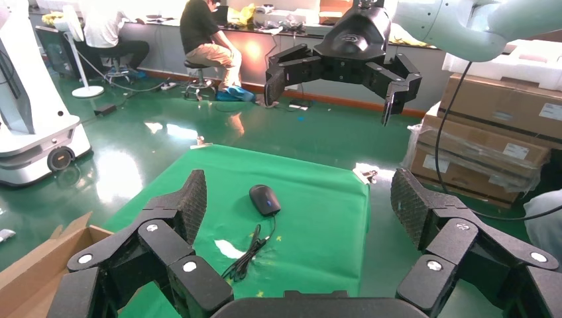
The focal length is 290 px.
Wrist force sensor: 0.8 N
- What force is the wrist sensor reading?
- The wrist sensor is reading 0.8 N.
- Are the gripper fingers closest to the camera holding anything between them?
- No, there is nothing held between the fingers.
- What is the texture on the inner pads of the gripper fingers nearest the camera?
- Rough and finely bumpy
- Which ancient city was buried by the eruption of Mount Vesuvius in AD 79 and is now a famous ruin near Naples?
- Pompeii was buried by the eruption of Mount Vesuvius in AD 79.
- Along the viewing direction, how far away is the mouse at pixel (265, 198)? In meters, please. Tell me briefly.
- 0.73 m or so.
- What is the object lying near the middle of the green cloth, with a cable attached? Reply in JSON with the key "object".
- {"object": "computer mouse"}
